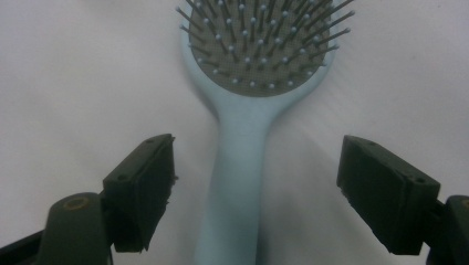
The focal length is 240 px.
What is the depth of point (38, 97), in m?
0.129
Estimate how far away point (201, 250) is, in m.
0.106
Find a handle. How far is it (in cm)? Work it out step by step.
Pixel: (227, 244)
Opposite edges: (210, 189), (259, 194)
Span in the image = √((259 - 210)² + (194 - 189)²) = 49 px
True span ≈ 2.2 cm
Depth = focal length × true span / span in the image = 240 × 2.2 / 49 = 10.8 cm
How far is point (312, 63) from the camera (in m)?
0.099
